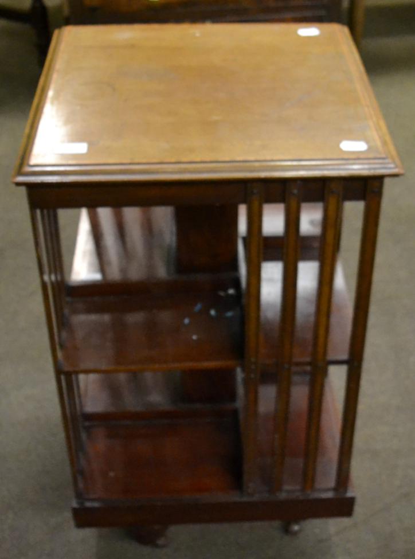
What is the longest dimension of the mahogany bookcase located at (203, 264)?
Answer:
approx. 0.74 m
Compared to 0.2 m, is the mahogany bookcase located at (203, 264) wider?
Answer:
yes
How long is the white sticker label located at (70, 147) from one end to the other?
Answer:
approx. 0.05 m
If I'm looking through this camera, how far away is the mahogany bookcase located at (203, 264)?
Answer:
approx. 1.93 m
